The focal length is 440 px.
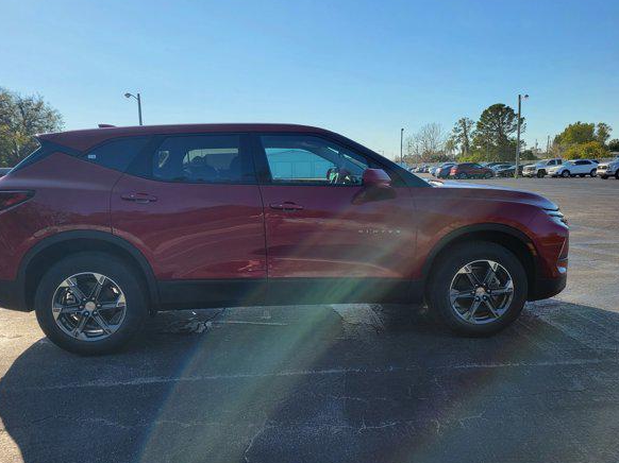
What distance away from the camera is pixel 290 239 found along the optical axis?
3489 mm

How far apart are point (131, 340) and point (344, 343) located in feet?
5.88

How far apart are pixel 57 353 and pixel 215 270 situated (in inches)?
61.8

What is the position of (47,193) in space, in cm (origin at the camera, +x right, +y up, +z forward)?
(-201, 29, 333)

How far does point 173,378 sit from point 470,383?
212 cm

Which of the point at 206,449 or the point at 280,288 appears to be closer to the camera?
the point at 206,449

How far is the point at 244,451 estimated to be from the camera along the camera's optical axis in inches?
92.6

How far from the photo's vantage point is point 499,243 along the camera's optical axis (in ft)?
13.0

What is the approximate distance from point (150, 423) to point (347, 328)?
2048 millimetres

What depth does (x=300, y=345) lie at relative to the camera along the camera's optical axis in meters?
3.76

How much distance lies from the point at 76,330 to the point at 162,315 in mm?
1207

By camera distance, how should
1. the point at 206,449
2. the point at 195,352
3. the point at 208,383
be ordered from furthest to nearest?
the point at 195,352 > the point at 208,383 > the point at 206,449

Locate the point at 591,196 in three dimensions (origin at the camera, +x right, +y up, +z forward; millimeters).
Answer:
(12324, 1503, 19559)

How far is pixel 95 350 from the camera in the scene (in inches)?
138

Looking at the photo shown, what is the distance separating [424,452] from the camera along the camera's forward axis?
235 centimetres

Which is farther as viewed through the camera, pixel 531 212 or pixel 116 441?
pixel 531 212

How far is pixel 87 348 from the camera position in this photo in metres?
3.50

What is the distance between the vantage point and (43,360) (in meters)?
3.51

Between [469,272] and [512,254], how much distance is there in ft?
1.37

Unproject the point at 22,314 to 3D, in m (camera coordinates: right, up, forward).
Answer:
(-3.08, -0.90, 4.64)

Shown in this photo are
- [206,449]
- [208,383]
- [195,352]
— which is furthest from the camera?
[195,352]

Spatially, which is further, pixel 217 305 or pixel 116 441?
pixel 217 305

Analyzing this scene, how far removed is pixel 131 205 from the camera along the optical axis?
3.37m
